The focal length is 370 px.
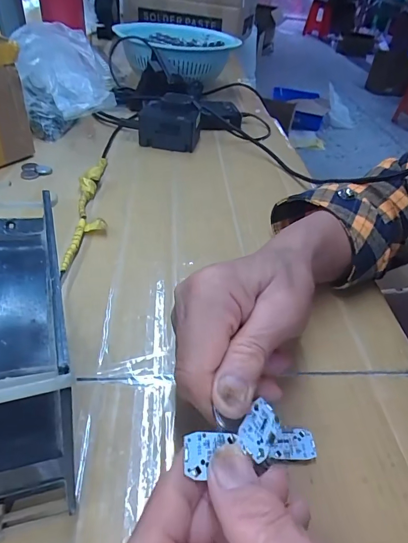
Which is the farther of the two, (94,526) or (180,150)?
(180,150)

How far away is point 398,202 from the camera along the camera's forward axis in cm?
33.8

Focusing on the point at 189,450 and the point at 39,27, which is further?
the point at 39,27

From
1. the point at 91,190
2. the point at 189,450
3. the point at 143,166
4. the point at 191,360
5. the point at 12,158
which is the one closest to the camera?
the point at 189,450

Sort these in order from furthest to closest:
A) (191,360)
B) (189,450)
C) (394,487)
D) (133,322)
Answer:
(133,322)
(394,487)
(191,360)
(189,450)

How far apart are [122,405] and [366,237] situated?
0.715 ft

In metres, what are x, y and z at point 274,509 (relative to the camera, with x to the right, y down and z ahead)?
(0.024, 0.082, 0.130)

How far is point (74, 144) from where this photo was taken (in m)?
0.55

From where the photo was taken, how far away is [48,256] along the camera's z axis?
0.494 feet

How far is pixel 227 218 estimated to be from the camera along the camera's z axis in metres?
0.39

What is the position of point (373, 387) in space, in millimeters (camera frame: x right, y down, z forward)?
(117, 80, 260)

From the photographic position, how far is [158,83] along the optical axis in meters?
0.56

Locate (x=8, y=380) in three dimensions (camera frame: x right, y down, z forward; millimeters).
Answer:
(-60, 33, 115)

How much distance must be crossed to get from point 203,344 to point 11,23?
57.8cm

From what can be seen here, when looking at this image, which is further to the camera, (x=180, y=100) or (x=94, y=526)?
(x=180, y=100)

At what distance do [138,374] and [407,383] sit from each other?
18.8 centimetres

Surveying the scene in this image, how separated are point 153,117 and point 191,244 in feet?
0.76

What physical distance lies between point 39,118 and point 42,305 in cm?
44.2

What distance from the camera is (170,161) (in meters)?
0.51

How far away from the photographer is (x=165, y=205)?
0.41 metres

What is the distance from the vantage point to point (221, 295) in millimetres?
189

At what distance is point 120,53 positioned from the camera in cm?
77.9
